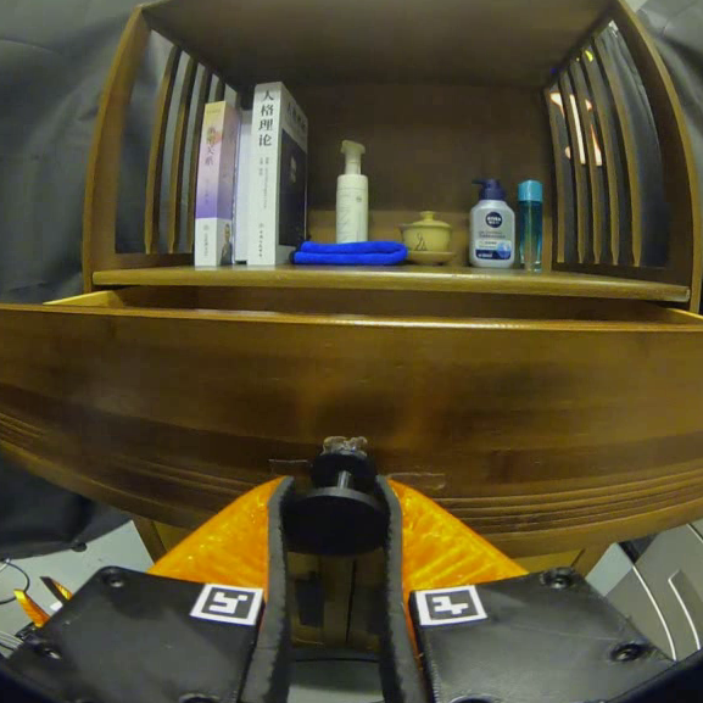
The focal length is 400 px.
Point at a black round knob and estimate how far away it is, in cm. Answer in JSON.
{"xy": [338, 514], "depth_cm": 11.4}
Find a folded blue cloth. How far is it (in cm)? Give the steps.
Pixel: (350, 252)
Endpoints: (293, 253), (407, 253)
Span in pixels = 407 − 293 = 114 px
Real span ≈ 13.9 cm
Distance = focal length × real span / span in pixels = 400 × 13.9 / 114 = 48.8 cm
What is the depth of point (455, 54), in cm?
45.0
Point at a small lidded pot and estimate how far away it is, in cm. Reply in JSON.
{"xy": [427, 234], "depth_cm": 51.9}
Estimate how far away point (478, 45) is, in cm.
41.1
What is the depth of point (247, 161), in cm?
45.5
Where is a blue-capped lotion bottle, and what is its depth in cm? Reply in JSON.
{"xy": [492, 223], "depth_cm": 50.0}
